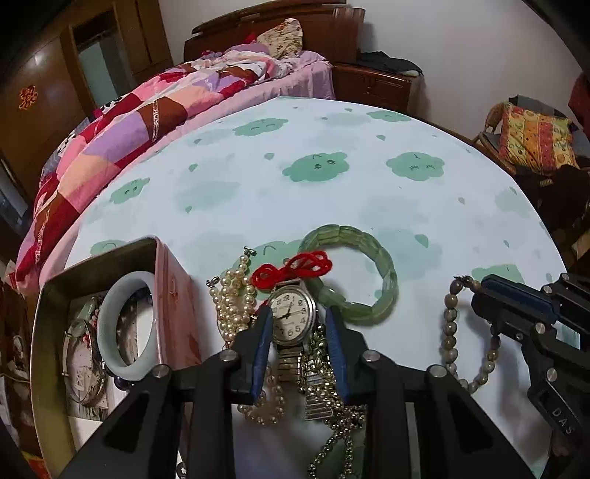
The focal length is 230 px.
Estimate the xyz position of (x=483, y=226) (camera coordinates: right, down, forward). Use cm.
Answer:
(16.7, -2.5, 15.2)

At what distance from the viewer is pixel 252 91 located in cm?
84.2

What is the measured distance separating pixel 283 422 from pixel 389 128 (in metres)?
0.315

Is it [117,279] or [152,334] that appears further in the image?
[117,279]

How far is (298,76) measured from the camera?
97.2 centimetres

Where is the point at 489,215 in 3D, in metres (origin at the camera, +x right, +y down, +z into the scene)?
(0.184, -0.037, 0.157)

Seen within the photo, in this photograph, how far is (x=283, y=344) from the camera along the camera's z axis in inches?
4.59

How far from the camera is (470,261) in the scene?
138 millimetres

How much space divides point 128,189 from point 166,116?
2.142 feet

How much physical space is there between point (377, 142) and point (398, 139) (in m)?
0.030

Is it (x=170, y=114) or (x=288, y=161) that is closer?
(x=288, y=161)

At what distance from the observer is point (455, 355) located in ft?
0.321

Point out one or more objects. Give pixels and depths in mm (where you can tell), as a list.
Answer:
- brown bead bracelet (450, 332)
- red cord (295, 268)
- silver wristwatch (291, 317): 121 mm
- green stone bracelet (384, 272)
- cushioned chair (535, 139)
- pale bangle (125, 332)

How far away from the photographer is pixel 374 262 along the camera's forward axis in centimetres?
15.0

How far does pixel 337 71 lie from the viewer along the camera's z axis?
109.1cm

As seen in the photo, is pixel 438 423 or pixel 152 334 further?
pixel 152 334

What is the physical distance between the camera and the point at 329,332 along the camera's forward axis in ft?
0.324

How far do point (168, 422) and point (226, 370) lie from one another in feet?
0.095
